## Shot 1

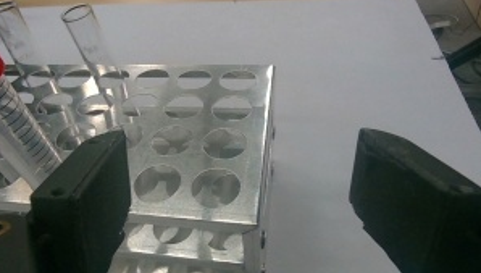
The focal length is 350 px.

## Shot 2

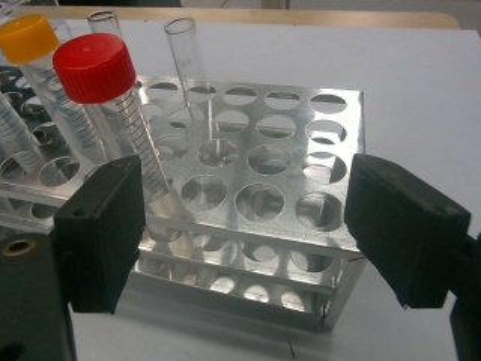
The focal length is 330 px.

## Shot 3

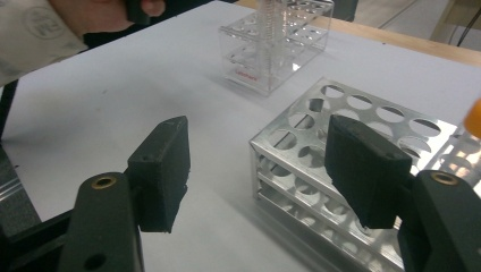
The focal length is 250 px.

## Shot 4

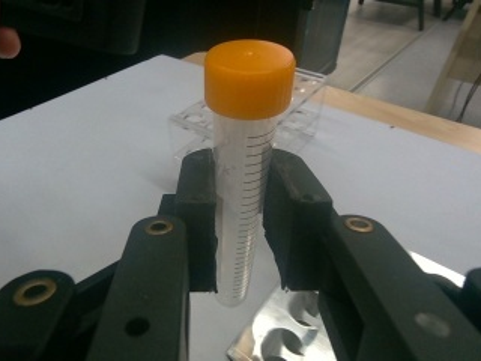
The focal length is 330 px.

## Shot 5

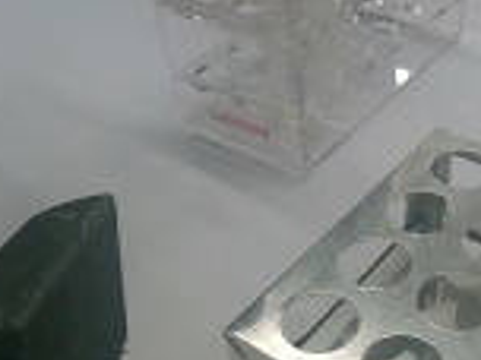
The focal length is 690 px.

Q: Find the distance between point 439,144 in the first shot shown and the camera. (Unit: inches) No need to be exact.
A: ~10 inches
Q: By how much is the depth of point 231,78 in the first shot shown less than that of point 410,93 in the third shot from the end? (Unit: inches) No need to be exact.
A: 5 inches
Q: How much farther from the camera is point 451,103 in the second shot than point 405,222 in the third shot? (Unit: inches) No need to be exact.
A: 8 inches
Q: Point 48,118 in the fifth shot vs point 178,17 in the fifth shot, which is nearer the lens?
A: point 178,17 in the fifth shot
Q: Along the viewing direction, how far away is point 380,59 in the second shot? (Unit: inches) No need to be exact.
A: ~13 inches
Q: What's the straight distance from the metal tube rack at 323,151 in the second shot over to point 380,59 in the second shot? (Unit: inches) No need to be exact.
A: ~10 inches
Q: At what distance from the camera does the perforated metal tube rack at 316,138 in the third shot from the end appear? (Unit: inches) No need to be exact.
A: ~7 inches
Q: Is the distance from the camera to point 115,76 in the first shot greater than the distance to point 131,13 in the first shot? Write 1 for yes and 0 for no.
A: 0
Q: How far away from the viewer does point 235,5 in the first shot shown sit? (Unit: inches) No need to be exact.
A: ~17 inches
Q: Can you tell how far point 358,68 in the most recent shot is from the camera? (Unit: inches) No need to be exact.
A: ~13 inches
